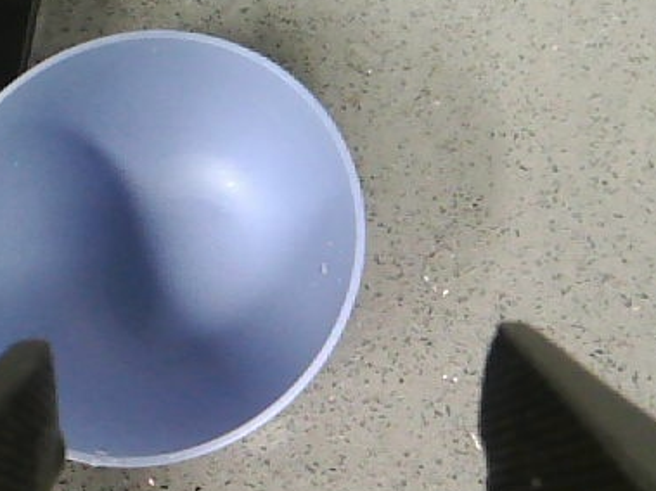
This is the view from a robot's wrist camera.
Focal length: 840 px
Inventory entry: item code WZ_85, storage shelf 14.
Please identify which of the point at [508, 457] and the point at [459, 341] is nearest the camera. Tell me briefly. The point at [508, 457], it seems.
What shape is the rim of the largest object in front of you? Round, like a circle.
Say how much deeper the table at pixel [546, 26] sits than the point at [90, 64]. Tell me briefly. The gap is 7 centimetres.
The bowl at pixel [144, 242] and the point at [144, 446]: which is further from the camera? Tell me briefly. Looks like the bowl at pixel [144, 242].
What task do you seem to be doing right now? I seem to be positioning my gripper near the bowl, perhaps to pick it up by its rim.
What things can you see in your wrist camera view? I can see an empty blue bowl on a speckled beige surface, with two dark gripper fingers at the edges.
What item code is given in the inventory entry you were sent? The item code in the entry is WZ_85.
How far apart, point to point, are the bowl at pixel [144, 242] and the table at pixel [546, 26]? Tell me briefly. About 20 centimetres, straight-line.
